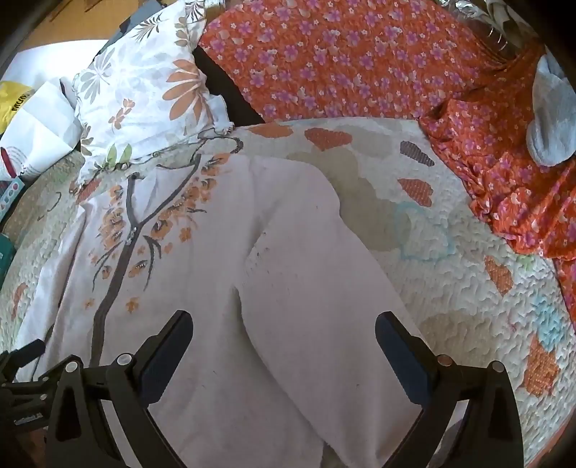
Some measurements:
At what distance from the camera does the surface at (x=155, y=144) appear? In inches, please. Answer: 15.0 in.
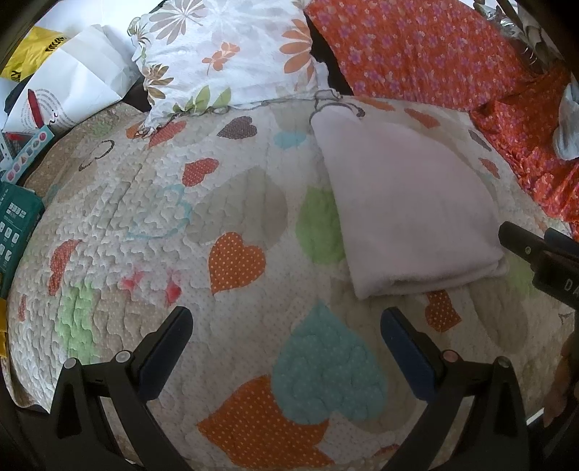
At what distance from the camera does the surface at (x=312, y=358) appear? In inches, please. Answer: 5.7 in.
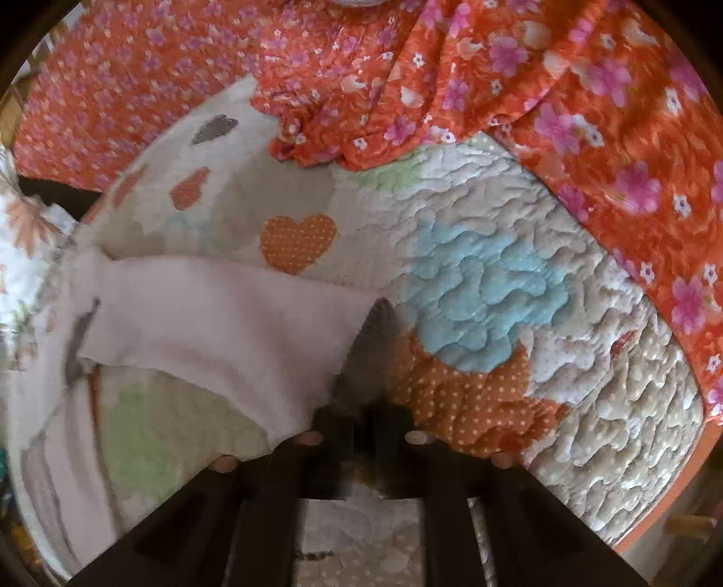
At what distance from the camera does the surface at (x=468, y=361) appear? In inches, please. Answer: 4.8 in.
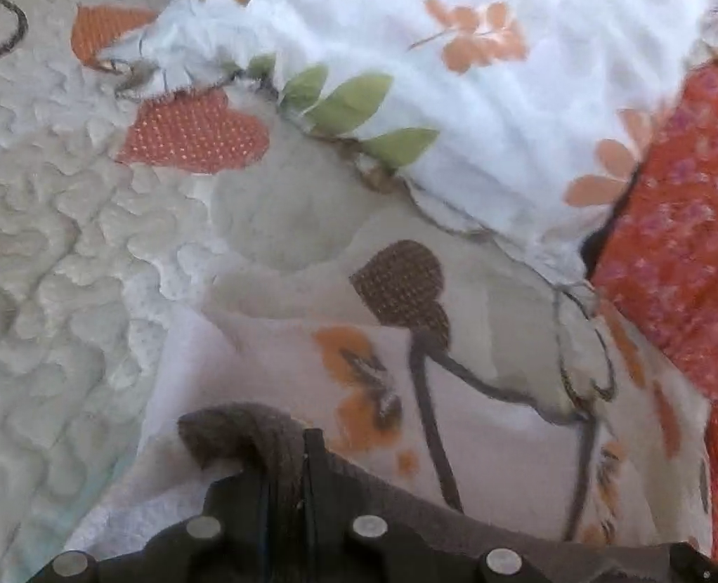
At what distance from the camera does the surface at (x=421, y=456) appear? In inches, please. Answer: 8.0 in.
